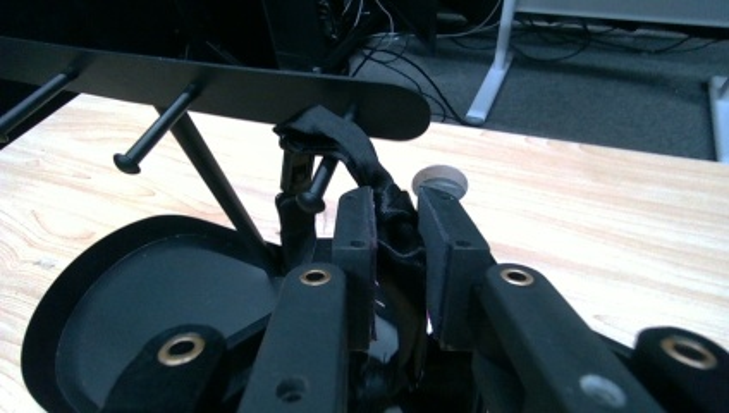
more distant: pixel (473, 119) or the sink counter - no sink counter visible
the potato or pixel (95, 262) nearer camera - not visible
black strap pixel - (344, 141)
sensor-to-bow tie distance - bow tie not found
